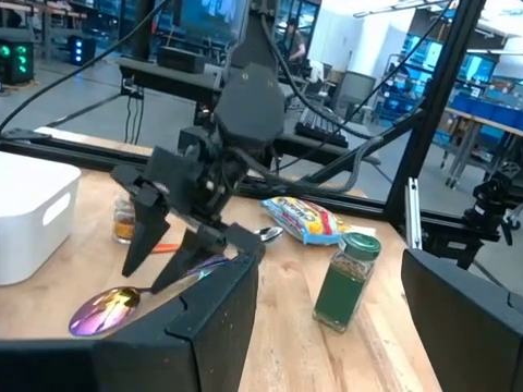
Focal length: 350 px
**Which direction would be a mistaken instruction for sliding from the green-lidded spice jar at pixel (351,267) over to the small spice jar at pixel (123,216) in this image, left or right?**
Right.

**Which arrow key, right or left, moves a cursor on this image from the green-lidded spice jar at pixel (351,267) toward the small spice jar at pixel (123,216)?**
Left.

